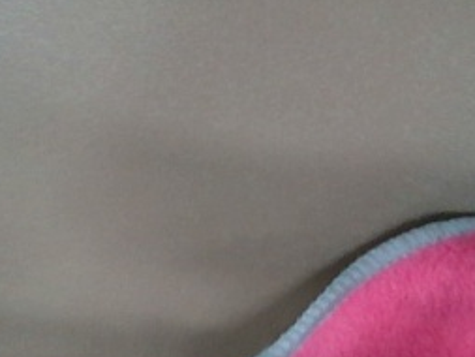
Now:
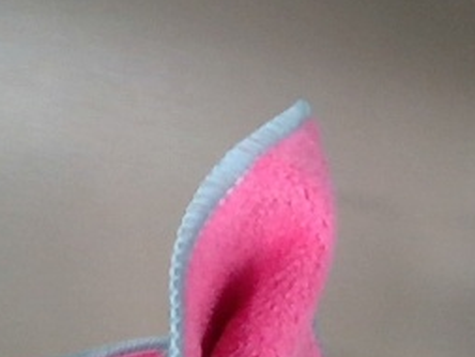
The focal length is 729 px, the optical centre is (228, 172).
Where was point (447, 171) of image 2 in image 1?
out of view
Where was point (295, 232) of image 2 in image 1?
moved
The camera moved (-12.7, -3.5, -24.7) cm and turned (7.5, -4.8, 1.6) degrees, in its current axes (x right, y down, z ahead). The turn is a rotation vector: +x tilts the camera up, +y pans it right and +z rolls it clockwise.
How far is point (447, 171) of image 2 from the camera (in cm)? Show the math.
Match in image 1: out of view, so can't triangulate
Depth by eye ~ 43.6 cm
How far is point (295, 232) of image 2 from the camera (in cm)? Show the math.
Match in image 1: it moved, so can't triangulate
Depth by eye ~ 16.1 cm
